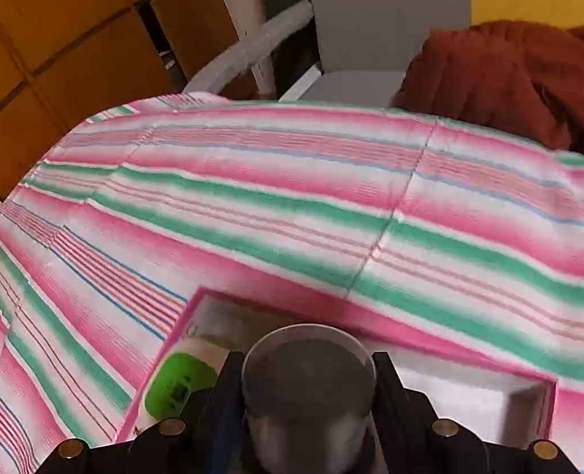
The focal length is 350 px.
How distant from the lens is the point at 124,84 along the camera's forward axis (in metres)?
0.851

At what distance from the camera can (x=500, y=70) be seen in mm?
223

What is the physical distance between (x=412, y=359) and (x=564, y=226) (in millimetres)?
141

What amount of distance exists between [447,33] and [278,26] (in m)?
0.545

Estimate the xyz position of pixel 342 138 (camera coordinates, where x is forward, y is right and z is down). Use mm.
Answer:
(286, 42, -84)

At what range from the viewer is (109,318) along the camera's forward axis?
24.2 cm

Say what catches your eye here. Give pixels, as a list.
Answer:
- small clear-topped dark jar (309, 405)

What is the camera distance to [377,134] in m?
0.276

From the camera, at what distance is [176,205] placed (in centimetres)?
30.1

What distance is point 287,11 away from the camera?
703mm

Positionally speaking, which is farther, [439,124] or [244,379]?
[439,124]

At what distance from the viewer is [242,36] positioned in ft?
3.927

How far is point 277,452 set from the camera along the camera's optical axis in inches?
3.79

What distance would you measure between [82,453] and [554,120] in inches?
13.73

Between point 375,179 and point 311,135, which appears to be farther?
point 311,135

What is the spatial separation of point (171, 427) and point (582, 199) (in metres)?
0.269

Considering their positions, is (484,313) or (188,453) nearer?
(188,453)

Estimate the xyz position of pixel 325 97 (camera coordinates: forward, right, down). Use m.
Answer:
(0.737, 0.071, -0.313)
